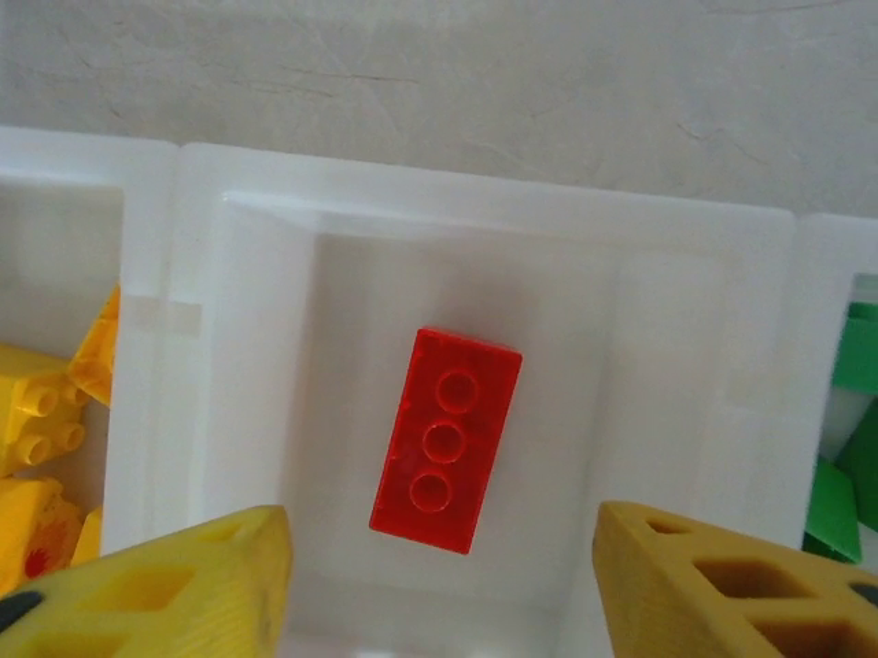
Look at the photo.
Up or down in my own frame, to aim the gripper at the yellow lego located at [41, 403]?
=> down
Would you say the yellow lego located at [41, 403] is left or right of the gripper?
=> left
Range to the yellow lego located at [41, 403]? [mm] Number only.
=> 167
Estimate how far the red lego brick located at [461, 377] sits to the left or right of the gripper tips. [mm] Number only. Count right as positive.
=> +7
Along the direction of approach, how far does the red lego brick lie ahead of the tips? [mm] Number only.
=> 70
